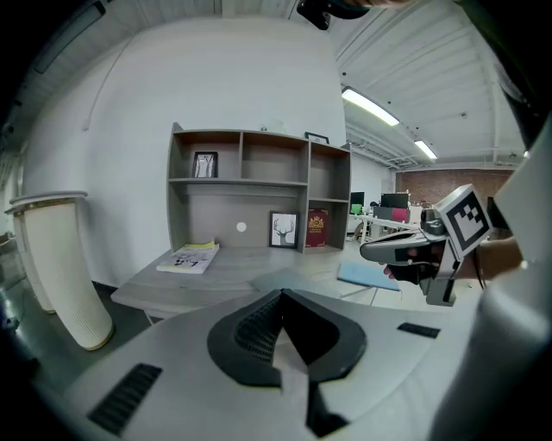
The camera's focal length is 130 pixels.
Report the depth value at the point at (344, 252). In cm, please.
Estimated at 65.0 centimetres.
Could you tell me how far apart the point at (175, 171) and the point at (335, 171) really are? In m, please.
Close to 0.853 metres.
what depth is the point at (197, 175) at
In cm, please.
Looks like 54.4 centimetres.
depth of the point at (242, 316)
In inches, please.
I'd estimate 2.5 inches.
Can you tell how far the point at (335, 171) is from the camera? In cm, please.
The point at (335, 171) sits about 72.8 centimetres away.
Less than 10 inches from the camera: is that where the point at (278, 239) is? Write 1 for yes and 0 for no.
0
